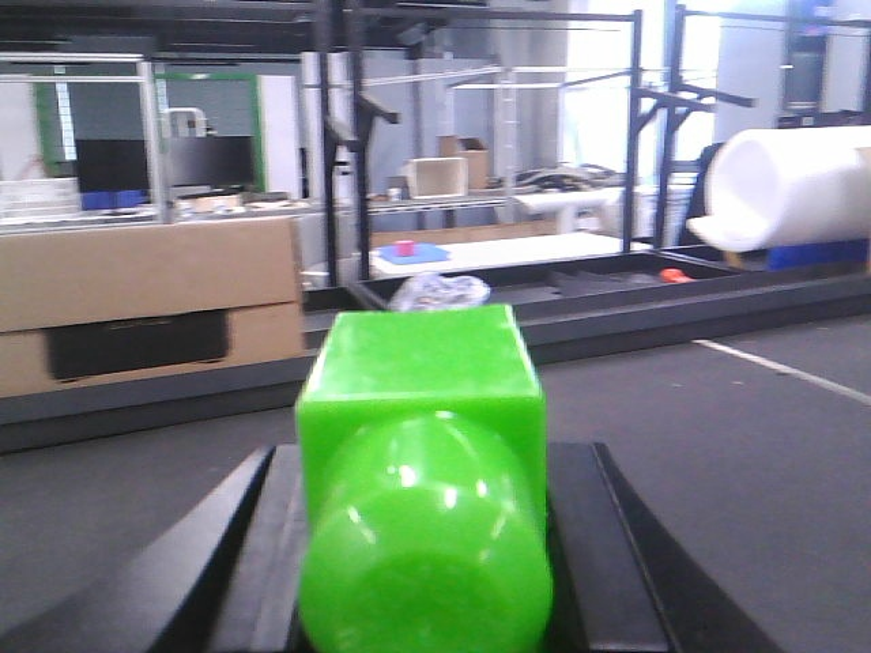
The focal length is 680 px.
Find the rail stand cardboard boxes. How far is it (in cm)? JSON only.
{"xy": [150, 306], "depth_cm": 92.3}
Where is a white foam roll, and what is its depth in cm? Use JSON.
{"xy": [790, 184], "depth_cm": 137.8}
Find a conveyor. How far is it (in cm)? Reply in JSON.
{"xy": [762, 436], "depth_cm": 87.4}
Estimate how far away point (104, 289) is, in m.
0.90
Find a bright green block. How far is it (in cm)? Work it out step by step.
Position in the image: (422, 395)
Edge pixels: (303, 481), (545, 478)
Apparent size = √((545 - 303)² + (481 - 478)²) = 242 px
Physical size ≈ 3.3 cm
Depth = focal length × physical size / apparent size = 680 × 3.3 / 242 = 9.3 cm
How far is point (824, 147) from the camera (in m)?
1.42
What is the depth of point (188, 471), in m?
0.84
